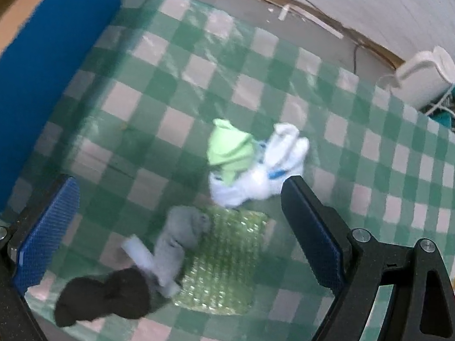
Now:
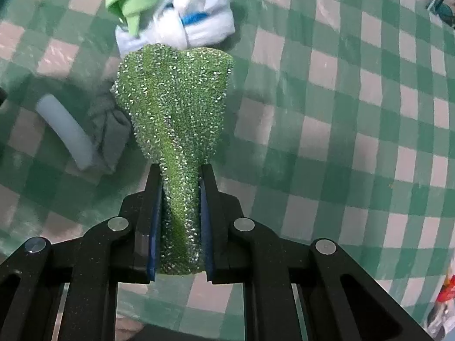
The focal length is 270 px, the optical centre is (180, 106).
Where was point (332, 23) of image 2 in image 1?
[373, 157]
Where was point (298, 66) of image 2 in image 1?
[343, 199]
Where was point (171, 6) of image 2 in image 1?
[260, 162]
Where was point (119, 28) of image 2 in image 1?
[212, 174]
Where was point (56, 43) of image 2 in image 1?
[145, 174]
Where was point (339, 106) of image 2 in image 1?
[367, 229]
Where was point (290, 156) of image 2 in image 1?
hidden
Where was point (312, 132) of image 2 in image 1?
hidden
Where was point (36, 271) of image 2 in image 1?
on the gripper
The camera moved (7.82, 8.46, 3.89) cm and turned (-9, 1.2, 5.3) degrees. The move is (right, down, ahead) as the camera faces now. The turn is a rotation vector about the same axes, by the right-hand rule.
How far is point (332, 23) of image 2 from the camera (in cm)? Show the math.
In image 1: (373, 157)
Lens distortion: too large to triangulate
Depth ≈ 23.6 cm
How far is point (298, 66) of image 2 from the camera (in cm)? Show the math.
In image 1: (343, 199)
Lens distortion: too large to triangulate
Depth ≈ 22.8 cm
